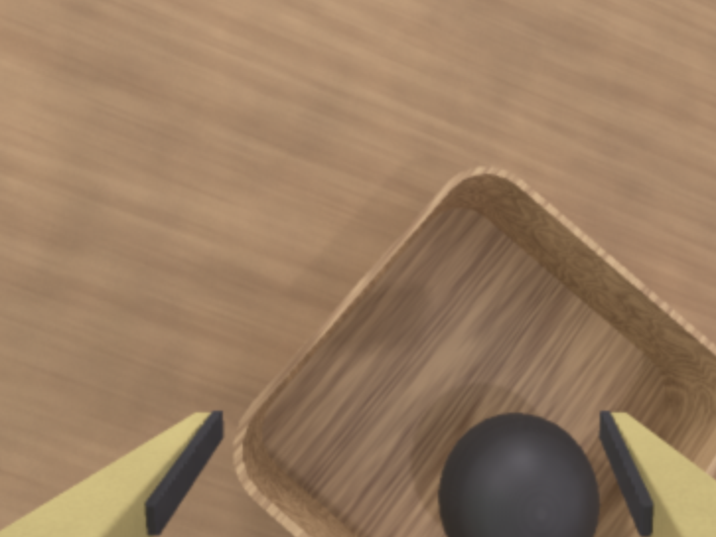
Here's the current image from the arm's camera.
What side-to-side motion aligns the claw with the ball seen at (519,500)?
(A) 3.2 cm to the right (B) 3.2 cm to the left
A
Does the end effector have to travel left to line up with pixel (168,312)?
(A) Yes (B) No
A
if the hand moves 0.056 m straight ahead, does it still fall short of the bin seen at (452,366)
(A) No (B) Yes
B
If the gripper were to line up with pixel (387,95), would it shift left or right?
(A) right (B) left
B
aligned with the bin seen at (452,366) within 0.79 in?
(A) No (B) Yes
A
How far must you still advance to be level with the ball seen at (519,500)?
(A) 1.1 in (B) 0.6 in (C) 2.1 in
C
